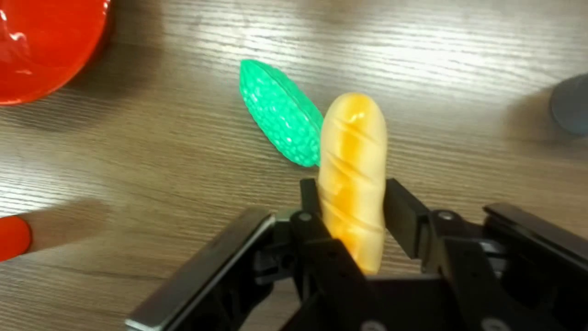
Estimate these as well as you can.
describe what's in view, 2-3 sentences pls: A black gripper is at a yellow toy bread loaf, with a bumpy green toy vegetable lying just behind it on a wood-grain surface. Part of a shiny red bowl or plate shows at the top left, and a red object is cut off at the left edge. A dark grey object is partly visible at the right edge.
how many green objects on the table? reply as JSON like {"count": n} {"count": 1}
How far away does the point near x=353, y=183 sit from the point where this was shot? 148 millimetres
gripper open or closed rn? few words partly open, around the toy bread
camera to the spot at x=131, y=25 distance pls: 283 millimetres
